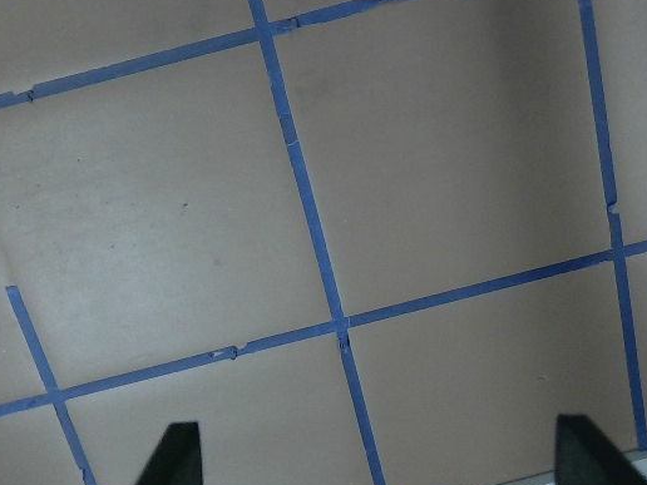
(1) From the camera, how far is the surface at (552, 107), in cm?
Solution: 44.6cm
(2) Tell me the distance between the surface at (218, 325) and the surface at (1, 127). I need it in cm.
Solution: 22.4cm
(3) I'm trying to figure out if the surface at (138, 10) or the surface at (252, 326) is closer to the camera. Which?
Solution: the surface at (138, 10)
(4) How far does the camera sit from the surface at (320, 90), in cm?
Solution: 43.7cm
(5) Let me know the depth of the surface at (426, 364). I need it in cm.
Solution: 50.3cm
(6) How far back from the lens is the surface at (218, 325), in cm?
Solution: 48.6cm
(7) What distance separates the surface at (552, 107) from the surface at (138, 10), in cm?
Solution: 31.8cm
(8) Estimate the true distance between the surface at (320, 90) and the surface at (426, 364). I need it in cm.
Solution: 24.6cm
